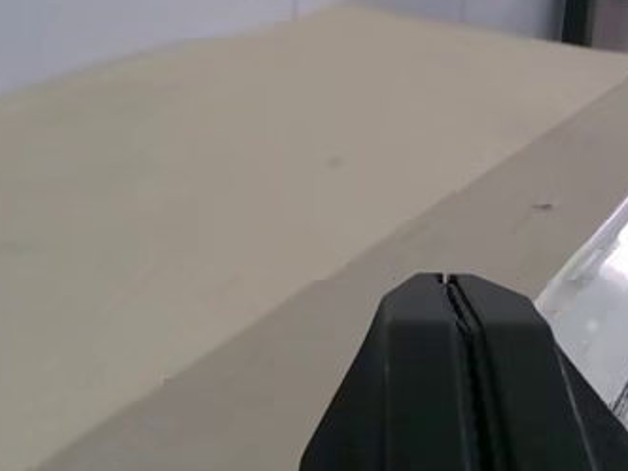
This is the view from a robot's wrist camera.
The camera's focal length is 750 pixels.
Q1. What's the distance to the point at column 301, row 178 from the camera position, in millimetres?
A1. Approx. 462 mm

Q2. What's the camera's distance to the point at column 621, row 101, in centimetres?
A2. Approx. 61.0 cm

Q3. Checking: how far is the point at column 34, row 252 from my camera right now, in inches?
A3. Approx. 15.4 in

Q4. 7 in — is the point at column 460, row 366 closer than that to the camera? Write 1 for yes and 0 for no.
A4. 1

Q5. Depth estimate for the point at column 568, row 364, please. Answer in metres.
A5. Approx. 0.072 m

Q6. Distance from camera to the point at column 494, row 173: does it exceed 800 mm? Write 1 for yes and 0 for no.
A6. 0

